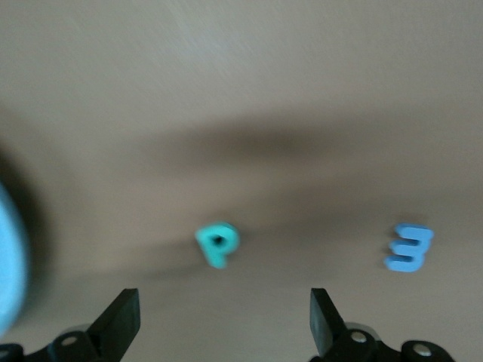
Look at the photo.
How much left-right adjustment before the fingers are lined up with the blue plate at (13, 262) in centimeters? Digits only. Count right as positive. -13.6
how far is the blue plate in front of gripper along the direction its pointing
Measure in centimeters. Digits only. 2.1
